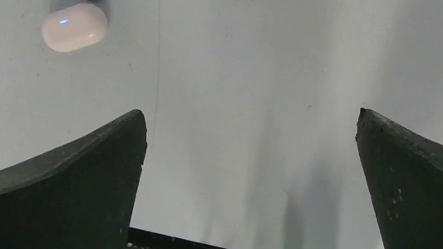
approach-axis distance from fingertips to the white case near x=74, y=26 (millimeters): 177
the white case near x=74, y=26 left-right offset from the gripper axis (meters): left 0.176
